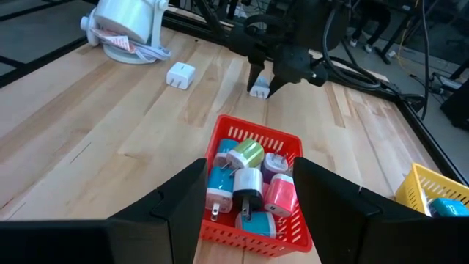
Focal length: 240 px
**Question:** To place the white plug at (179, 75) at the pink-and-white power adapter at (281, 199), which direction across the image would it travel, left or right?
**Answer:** Right

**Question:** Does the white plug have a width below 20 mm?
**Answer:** Nope

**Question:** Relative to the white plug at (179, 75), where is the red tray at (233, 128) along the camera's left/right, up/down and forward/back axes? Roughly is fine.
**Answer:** 94 mm right, 93 mm down and 104 mm back

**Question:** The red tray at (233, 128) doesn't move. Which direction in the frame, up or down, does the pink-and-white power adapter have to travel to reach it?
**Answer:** Up

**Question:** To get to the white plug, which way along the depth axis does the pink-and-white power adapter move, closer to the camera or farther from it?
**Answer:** Farther

